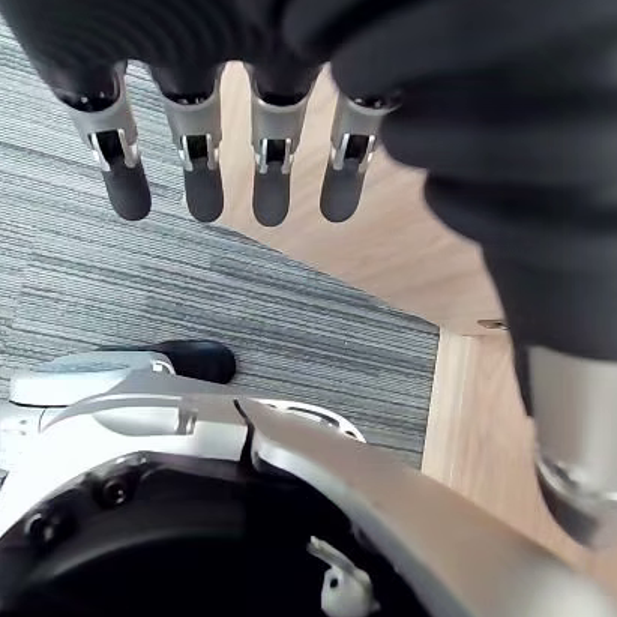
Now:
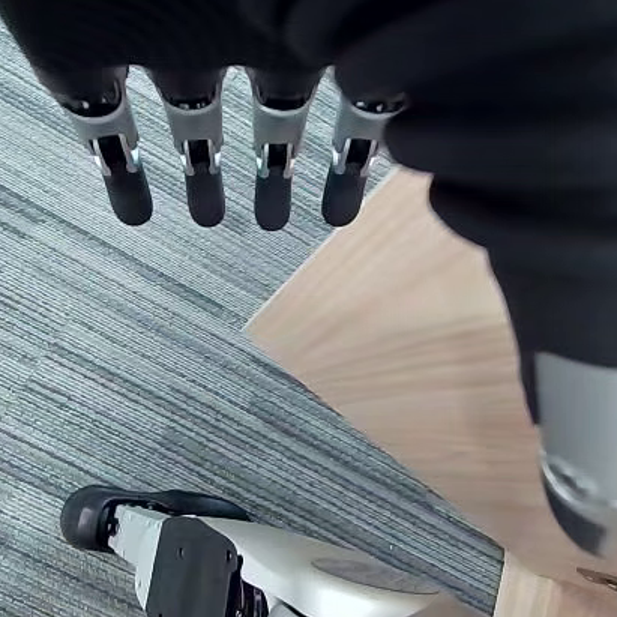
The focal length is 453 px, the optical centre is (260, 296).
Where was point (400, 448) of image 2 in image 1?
[332, 267]
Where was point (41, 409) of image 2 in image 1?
[41, 306]
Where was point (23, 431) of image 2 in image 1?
[33, 326]
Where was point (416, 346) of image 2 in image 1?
[290, 181]
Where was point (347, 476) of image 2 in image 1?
[303, 300]
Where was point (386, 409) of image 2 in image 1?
[305, 238]
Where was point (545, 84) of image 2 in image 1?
on the gripper
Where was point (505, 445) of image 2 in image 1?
[381, 241]
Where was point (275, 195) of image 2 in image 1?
on the gripper
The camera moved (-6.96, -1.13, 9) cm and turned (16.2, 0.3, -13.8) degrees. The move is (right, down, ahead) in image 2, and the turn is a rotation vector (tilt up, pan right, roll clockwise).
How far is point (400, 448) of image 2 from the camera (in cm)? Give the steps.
In image 1: (332, 267)
Lens distortion: small
With the camera's turn undone = (332, 267) rotated by (-16.2, -0.3, 13.8) degrees = (321, 414)
Shift in x = 321 - 400 = -79 px
Pixels from centre = 321 - 260 = 61 px
Depth = (focal length · move right - pixels from centre · move ahead) / shift = (453 · (-6.96) - 61 · 9) / (-79) = (-3152.88 - 549) / (-79) = -3701.88 / (-79) = 46.9 cm
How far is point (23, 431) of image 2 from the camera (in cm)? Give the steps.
In image 1: (33, 326)
Lens distortion: small
With the camera's turn undone = (33, 326) rotated by (-16.2, -0.3, 13.8) degrees = (4, 400)
Shift in y = 400 - 431 = -31 px
Pixels from centre = 400 - 296 = 104 px
Depth = (focal length · move down - pixels from centre · move ahead) / shift = (453 · (-1.13) - 104 · 9) / (-31) = (-511.89 - 936) / (-31) = -1447.89 / (-31) = 46.7 cm
